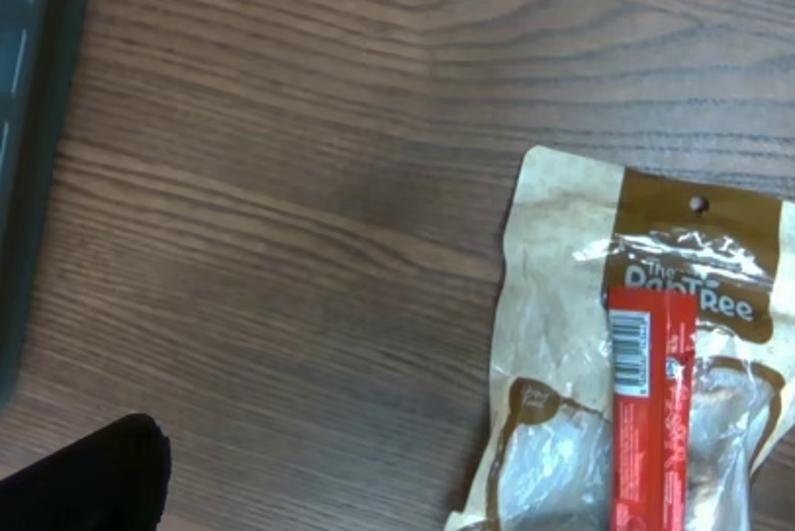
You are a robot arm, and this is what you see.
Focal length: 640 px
If the goal is to move the gripper toward the small barcode, is the correct sideways direction left or right?
right
To be placed on the snack bag located at (615,228), does the small barcode have to go down or up in the frame?
up
As pictured, is the snack bag located at (615,228) to the left or the right of the gripper fingers?
right
